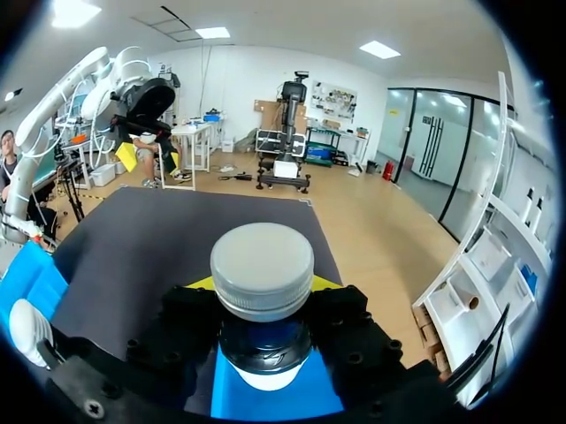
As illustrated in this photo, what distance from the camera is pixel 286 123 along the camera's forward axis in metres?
2.159

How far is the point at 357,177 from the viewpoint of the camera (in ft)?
10.767

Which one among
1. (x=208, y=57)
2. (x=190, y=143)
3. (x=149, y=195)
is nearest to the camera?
(x=149, y=195)

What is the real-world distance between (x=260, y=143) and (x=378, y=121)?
2.981 m

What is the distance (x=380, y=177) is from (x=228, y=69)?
13.337ft

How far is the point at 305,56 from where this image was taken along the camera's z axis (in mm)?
3048

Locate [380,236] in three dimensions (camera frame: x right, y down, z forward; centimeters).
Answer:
(117.1, 32.6, 176.0)

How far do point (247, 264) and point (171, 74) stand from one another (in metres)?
4.431

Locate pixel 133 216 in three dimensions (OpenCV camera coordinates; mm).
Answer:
(-369, 29, 401)

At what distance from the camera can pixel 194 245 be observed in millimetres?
362

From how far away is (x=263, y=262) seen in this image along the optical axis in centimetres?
6.2

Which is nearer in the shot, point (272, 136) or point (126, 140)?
point (126, 140)

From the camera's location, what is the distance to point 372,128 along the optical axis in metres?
3.820

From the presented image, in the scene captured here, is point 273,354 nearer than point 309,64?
Yes

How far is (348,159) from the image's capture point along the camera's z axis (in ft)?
12.957

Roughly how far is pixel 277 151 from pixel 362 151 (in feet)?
7.060

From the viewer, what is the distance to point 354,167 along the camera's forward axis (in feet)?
12.544
